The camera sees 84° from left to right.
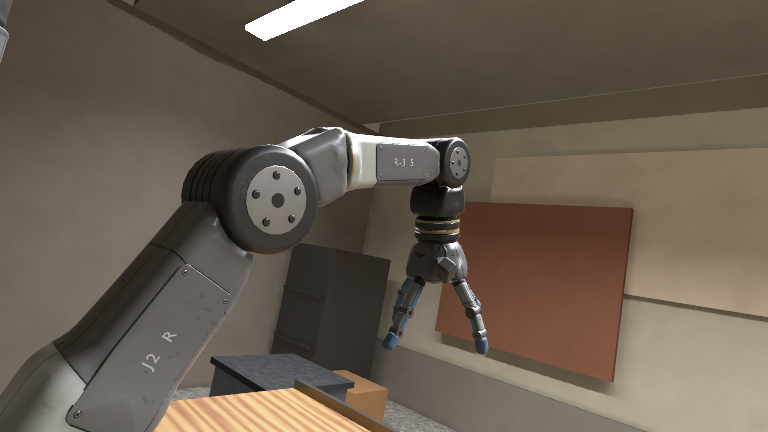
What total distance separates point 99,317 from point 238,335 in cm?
446.9

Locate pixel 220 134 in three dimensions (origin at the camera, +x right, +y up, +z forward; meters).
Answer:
(-1.587, 0.791, 4.141)

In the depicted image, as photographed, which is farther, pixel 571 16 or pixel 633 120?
pixel 633 120

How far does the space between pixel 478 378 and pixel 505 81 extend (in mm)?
2778

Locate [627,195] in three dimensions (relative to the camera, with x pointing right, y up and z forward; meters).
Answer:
(2.064, 0.174, 3.616)

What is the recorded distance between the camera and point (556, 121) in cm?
423.4

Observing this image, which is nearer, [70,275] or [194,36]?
[70,275]

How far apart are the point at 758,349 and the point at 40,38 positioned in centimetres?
554.1

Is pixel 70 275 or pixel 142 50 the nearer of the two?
pixel 70 275

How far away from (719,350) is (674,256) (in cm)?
71.4

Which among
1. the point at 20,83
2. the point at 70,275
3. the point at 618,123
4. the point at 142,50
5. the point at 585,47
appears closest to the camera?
the point at 585,47

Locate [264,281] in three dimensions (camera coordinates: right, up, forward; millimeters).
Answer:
(-1286, -705, 4590)

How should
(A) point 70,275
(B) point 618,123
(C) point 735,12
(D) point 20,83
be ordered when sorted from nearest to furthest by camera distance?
(C) point 735,12 < (D) point 20,83 < (A) point 70,275 < (B) point 618,123

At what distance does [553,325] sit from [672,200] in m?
1.389

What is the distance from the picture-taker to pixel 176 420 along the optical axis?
1.365m

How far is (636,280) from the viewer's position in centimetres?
344.4

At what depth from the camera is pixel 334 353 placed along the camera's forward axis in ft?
14.026

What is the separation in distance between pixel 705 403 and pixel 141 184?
470.6 cm

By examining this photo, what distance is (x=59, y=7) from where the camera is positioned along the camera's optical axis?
3180 millimetres

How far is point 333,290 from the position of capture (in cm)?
421.8

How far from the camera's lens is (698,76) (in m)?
2.910

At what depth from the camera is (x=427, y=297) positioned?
4814 mm

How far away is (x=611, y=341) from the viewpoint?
11.129ft
